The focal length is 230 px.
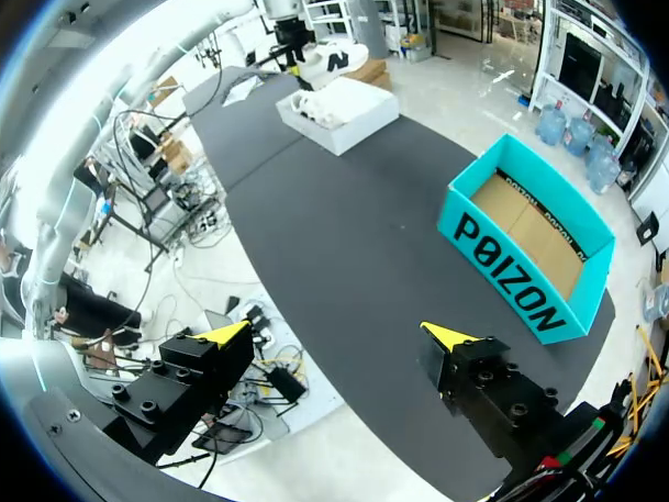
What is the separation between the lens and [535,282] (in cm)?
29.2

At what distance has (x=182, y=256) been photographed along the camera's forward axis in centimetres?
174.2

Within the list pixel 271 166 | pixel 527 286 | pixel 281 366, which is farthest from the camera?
pixel 281 366

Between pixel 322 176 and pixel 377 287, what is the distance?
1.213 feet

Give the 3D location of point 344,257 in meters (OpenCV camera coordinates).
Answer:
(0.023, 0.015, 0.545)

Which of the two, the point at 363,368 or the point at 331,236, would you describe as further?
the point at 331,236

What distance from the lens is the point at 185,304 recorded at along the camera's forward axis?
1.543m

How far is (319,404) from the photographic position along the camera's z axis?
0.974 meters

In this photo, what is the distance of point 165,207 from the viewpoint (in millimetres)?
1613

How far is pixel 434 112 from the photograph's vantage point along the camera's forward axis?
1.819m

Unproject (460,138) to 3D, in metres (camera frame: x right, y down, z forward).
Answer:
(1.085, -0.956, 1.617)

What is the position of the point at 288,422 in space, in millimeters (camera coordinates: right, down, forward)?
(-242, 895, 955)

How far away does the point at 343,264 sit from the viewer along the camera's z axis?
1.768ft

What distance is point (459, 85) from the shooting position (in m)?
1.976

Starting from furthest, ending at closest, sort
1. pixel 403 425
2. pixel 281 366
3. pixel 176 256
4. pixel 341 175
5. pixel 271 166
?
pixel 176 256, pixel 281 366, pixel 271 166, pixel 341 175, pixel 403 425

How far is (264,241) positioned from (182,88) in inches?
183.38

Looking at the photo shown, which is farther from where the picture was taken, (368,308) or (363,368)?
(368,308)

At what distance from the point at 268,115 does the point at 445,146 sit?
79.1 centimetres

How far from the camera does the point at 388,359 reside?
0.429 m

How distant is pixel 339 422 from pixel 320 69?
59.27 inches

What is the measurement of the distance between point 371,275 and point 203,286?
152.8cm

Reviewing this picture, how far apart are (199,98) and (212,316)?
1.889m

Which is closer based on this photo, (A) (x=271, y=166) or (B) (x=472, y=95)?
(A) (x=271, y=166)
